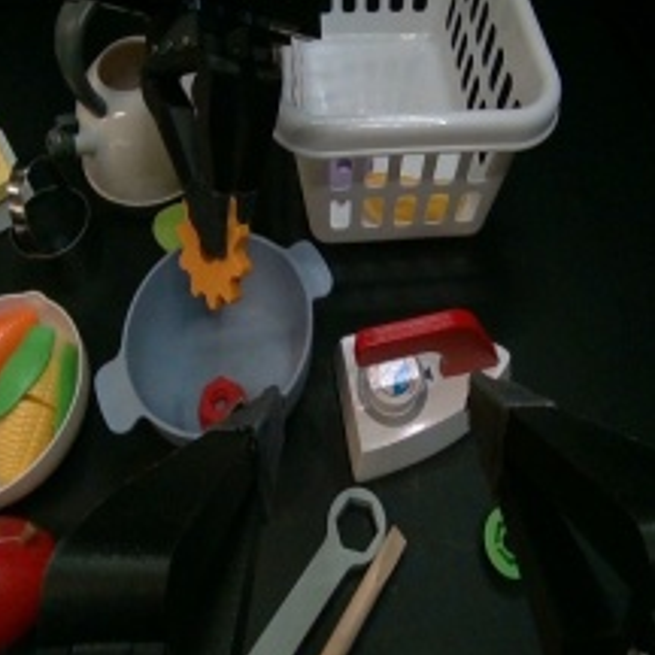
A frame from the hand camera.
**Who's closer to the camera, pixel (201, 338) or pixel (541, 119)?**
Pixel (541, 119).

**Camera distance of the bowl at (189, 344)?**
Approx. 34.2 cm.

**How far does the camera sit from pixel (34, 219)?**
Approx. 37.0 cm.

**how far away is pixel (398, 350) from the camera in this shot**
Approx. 28.7 cm.

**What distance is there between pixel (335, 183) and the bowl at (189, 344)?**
Approx. 13.5 cm.

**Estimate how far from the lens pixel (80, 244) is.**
Approx. 36.3 cm.

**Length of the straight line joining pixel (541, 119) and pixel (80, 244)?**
Approx. 33.1 cm.

